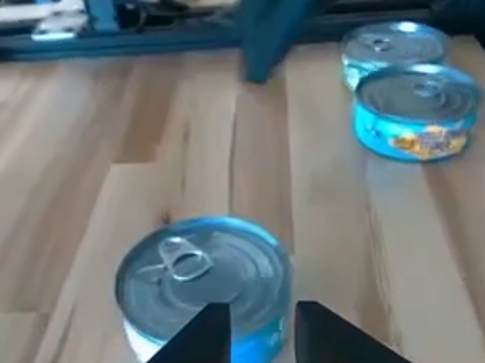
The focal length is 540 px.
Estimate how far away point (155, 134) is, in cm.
42.5
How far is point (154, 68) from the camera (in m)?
0.522
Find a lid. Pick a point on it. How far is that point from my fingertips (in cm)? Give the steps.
Where the fingertips would meet: pixel (268, 328), depth ≈ 11.0 cm
Lid: pixel (207, 261), depth ≈ 23.4 cm
Ahead = object depth - fingertip depth = 23.4 - 11.0 = 12.4 cm
Right of the fingertips ≈ -1.6 cm
Down from the fingertips ≈ -0.8 cm
Total distance = √(ahead² + right² + down²) = √(12.4² + (-1.6)² + (-0.8)²) = 12.5 cm
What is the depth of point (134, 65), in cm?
52.9
